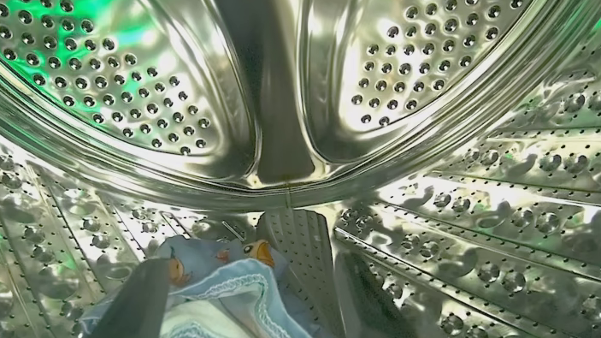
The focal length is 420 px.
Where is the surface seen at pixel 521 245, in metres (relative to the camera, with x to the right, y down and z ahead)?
(0.148, 0.051, 0.291)

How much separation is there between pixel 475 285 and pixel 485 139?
0.420ft

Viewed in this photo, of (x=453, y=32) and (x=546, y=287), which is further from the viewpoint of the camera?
(x=453, y=32)

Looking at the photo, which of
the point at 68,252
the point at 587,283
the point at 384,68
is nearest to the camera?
the point at 587,283

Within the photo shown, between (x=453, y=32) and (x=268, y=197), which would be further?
(x=268, y=197)

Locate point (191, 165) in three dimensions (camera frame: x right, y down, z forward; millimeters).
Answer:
(-109, -4, 405)

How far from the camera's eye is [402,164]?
40.4cm

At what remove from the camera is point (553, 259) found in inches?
10.70

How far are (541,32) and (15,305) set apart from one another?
422 millimetres

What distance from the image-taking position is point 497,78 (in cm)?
35.8

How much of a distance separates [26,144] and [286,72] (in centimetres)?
22.7

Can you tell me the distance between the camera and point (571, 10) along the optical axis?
319 millimetres

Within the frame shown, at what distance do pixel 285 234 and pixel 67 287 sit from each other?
0.535 feet

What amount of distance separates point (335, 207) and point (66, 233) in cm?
23.9

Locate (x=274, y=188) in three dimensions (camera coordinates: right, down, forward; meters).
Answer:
(-0.027, 0.019, 0.416)

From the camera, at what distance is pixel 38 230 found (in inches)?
11.60

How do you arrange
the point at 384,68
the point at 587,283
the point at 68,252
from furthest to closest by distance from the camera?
the point at 384,68 → the point at 68,252 → the point at 587,283

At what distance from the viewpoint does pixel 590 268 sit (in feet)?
0.832

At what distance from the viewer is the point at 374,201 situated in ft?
1.314

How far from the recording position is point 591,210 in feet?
0.881

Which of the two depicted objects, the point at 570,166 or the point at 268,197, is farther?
the point at 268,197

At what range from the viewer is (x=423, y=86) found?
376 millimetres

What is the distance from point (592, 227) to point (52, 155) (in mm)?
408
